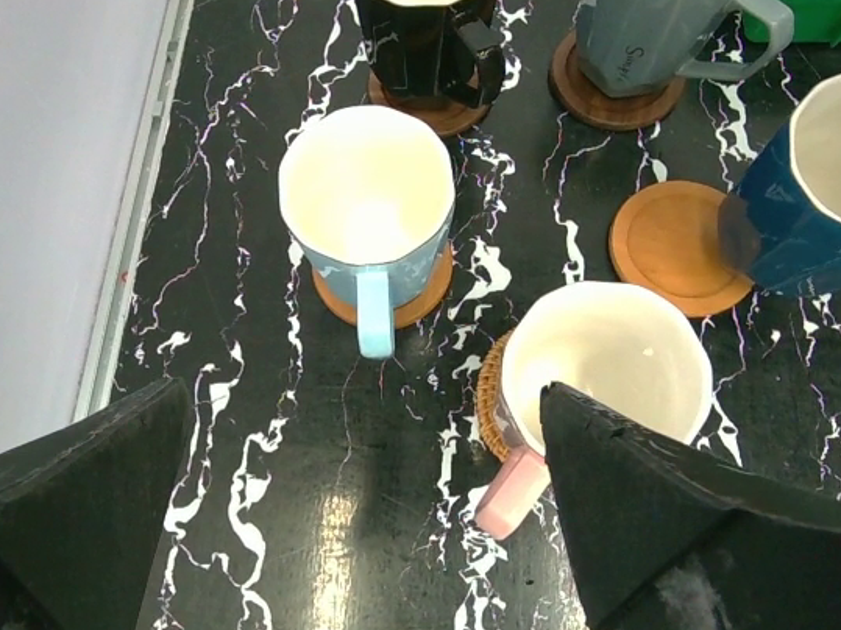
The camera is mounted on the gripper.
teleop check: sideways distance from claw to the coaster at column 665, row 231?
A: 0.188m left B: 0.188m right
B

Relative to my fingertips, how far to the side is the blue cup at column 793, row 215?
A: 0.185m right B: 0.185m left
A

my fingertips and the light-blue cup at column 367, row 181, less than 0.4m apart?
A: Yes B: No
A

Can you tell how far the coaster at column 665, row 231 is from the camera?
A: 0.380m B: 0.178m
A

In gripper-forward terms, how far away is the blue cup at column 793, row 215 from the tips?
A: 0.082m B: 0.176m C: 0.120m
C

